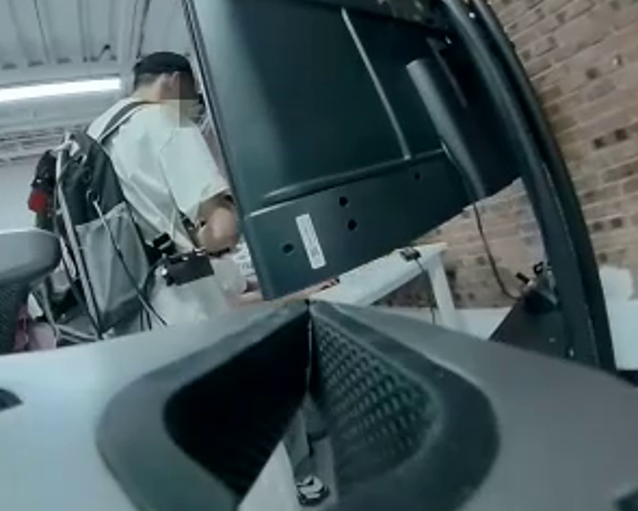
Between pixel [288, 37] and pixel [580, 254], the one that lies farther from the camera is pixel [580, 254].
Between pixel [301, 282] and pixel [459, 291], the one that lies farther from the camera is pixel [459, 291].
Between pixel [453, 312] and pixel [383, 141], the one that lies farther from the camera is pixel [453, 312].
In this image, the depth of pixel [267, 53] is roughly 16 in.
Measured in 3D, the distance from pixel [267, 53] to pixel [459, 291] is 63 in.
